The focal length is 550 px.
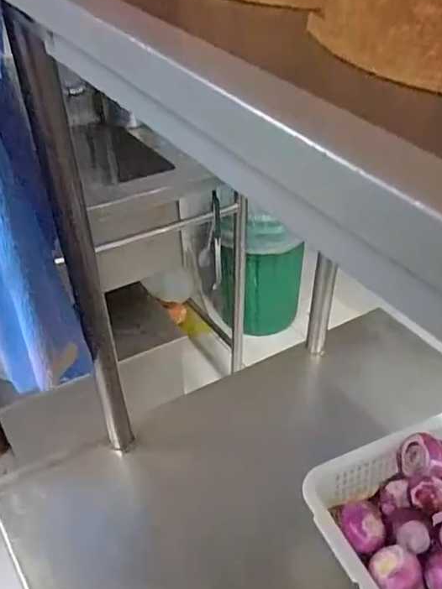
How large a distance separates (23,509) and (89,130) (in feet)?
4.621

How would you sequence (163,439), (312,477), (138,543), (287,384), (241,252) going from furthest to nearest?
(241,252) → (287,384) → (163,439) → (138,543) → (312,477)

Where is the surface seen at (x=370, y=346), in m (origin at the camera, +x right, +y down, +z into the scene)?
(0.254, 0.091, 0.905)

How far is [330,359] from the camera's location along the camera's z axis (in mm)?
898

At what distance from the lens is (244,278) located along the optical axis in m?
2.167

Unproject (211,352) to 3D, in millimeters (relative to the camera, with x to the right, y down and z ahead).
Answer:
(-35, 241, 2176)

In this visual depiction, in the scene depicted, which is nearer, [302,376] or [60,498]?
[60,498]

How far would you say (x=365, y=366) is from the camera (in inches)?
34.63

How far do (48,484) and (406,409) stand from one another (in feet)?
1.711

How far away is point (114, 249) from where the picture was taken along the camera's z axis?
1460 mm

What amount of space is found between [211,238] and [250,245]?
1.392 ft

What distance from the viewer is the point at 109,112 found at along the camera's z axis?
5.628 ft

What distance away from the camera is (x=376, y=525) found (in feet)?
1.756

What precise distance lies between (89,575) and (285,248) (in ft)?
4.953

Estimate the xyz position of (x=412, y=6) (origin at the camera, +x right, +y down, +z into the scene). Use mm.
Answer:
(58, -85, 174)

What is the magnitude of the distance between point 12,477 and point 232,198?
0.992m

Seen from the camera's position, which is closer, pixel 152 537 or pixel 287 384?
pixel 152 537

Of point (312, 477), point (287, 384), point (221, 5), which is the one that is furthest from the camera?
point (287, 384)

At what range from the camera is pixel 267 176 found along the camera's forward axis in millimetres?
178

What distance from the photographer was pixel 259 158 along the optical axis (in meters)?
0.172

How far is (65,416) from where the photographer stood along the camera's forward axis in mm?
1461

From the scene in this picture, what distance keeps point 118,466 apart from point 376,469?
33.6 centimetres

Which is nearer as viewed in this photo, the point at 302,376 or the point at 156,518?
the point at 156,518
